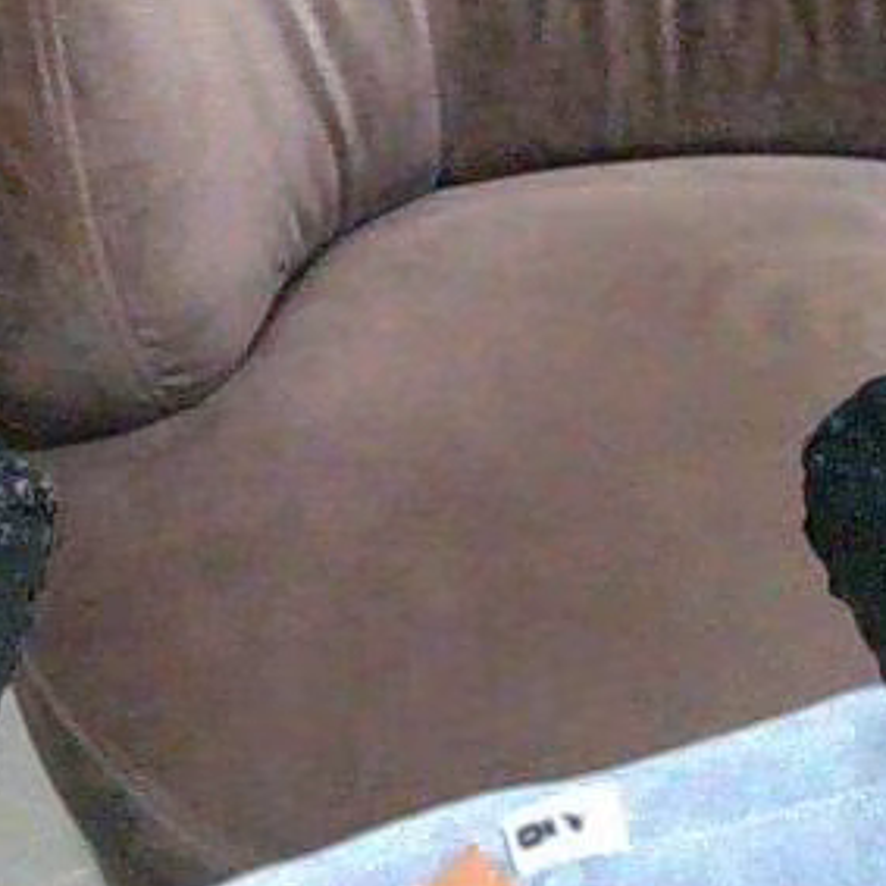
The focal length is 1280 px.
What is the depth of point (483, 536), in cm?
55.2
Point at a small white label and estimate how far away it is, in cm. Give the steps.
Location: (574, 824)
Edge pixels: (509, 842), (624, 813)
Apparent size = √((624 − 509)² + (842 − 813)²) = 119 px
Actual size ≈ 2.6 cm
Depth = focal length × actual size ÷ apparent size = 1280 × 2.6 ÷ 119 = 28.0 cm
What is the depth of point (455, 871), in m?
0.29
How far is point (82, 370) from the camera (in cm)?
59.4
